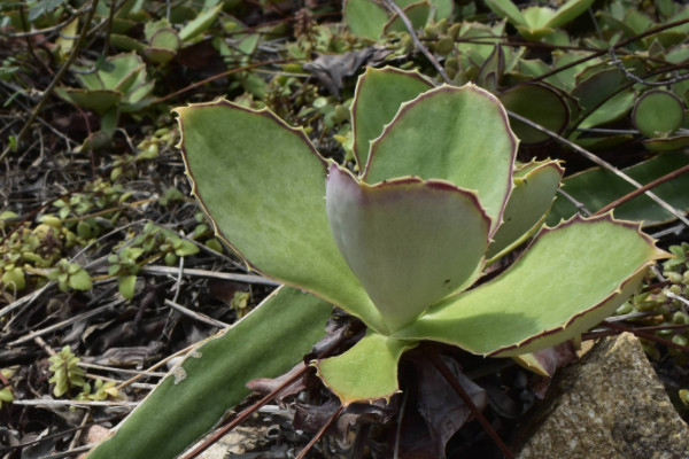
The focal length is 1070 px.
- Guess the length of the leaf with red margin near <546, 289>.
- 9.0 cm
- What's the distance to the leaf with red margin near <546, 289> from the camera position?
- 35.7 cm
